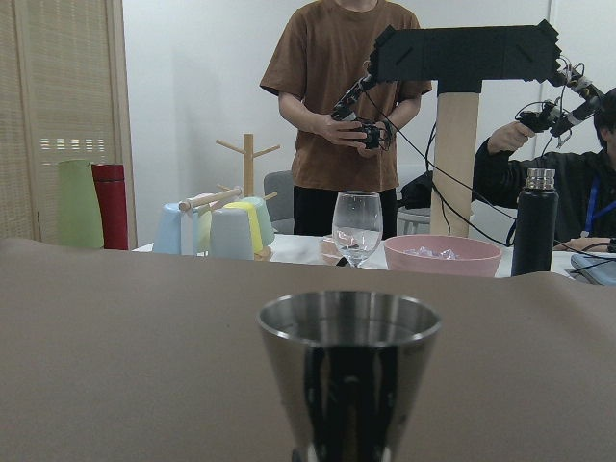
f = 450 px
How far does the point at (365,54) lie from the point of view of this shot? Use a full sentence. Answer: The point at (365,54) appears at a camera distance of 150.0 centimetres.
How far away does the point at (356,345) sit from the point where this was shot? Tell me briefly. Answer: The depth of the point at (356,345) is 11.8 centimetres.
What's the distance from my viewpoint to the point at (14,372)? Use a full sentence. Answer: The distance from the camera to the point at (14,372) is 32.0 centimetres.
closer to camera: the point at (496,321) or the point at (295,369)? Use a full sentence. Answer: Comparing how far the point at (496,321) and the point at (295,369) are from the camera, the nearer is the point at (295,369).
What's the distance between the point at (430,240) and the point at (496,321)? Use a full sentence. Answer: The vector from the point at (430,240) to the point at (496,321) has a length of 45.0 centimetres.
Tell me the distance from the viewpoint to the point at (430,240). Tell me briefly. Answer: The camera depth at the point at (430,240) is 86.5 centimetres.
